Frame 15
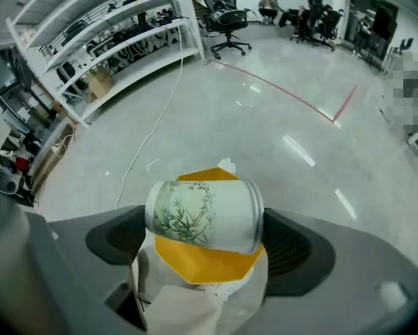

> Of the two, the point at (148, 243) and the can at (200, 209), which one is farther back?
The point at (148, 243).
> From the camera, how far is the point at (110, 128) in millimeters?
Approx. 958 mm.
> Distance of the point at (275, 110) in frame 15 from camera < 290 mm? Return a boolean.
False
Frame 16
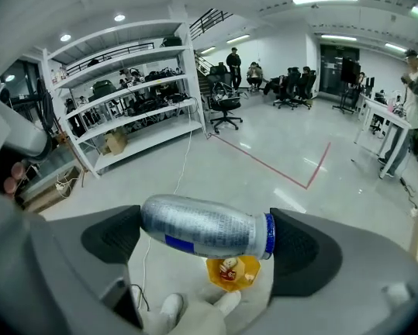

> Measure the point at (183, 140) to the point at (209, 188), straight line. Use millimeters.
Approx. 1168 mm.
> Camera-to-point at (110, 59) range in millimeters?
Approx. 770 mm.
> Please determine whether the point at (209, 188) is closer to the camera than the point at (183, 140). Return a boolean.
True
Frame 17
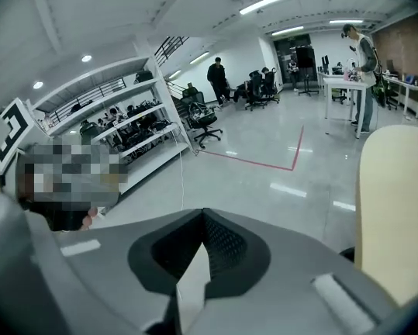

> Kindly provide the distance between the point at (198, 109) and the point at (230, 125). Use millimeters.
Approx. 955 mm.
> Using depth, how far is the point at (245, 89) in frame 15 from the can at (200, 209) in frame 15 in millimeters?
Approx. 1014 mm.
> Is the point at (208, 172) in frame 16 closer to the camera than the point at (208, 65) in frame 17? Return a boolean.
True
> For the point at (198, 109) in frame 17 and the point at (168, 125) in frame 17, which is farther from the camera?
The point at (198, 109) in frame 17.
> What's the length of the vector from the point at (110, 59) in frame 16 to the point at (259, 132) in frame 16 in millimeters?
Approx. 2407 mm.
